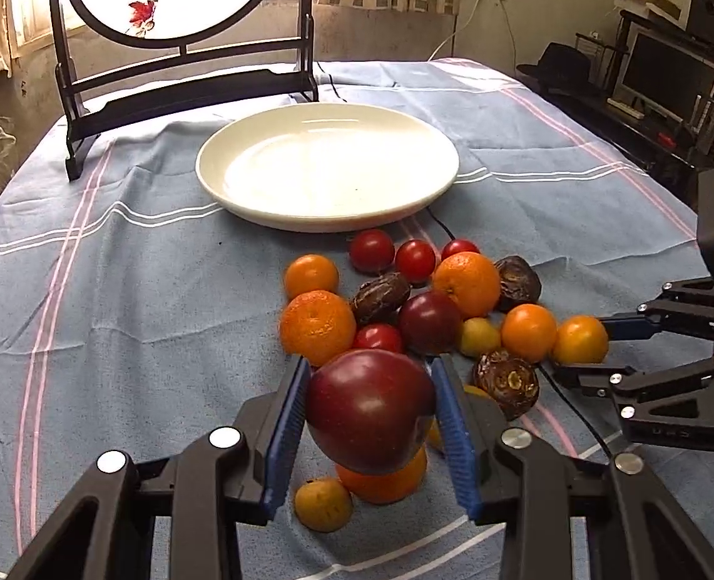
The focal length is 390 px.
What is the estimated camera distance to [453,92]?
597 millimetres

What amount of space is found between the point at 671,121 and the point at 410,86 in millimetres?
1202

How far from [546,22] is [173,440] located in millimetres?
1675

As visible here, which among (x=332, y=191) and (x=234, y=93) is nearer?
(x=332, y=191)

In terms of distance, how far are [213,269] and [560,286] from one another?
0.269 metres

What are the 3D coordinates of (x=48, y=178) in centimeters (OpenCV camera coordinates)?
(-40.1, -13.7, 36.3)

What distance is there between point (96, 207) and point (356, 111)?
0.321 meters

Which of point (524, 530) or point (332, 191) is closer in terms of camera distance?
point (524, 530)

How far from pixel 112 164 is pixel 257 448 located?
0.452 metres

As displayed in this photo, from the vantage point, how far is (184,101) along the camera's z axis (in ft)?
1.438

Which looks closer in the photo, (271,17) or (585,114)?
(271,17)

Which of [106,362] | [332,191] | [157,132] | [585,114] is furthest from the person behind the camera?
[585,114]

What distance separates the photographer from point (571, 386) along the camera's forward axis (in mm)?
206

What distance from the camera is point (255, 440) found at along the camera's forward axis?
0.251ft

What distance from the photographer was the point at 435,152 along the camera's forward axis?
0.378 meters

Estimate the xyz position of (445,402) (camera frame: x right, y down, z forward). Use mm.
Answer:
(23, 29, 95)

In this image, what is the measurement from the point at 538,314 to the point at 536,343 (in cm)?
1.8

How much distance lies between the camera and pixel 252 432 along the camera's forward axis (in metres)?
0.079

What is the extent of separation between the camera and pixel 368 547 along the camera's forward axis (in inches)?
5.92

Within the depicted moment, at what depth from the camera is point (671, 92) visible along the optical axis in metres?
0.957

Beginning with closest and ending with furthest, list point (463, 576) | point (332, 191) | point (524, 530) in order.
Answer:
point (524, 530)
point (463, 576)
point (332, 191)

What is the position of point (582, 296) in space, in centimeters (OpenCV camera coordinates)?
(17.9, 0.7, 27.0)

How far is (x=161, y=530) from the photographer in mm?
152
